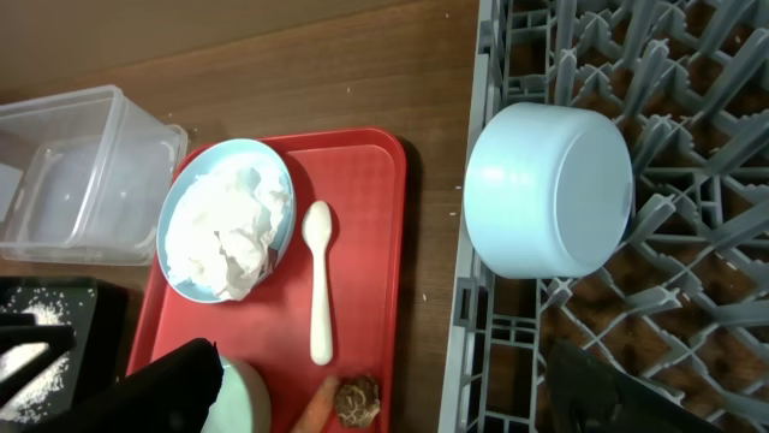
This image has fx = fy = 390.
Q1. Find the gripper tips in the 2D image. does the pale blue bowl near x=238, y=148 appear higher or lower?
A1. Higher

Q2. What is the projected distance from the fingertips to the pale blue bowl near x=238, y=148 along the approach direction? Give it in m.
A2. About 0.362 meters

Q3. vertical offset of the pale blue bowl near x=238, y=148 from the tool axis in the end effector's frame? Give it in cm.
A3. Down by 4.3 centimeters

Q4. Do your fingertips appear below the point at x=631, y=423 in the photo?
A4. No

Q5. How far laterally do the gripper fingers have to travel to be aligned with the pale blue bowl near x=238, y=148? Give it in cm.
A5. Left by 16.4 centimeters

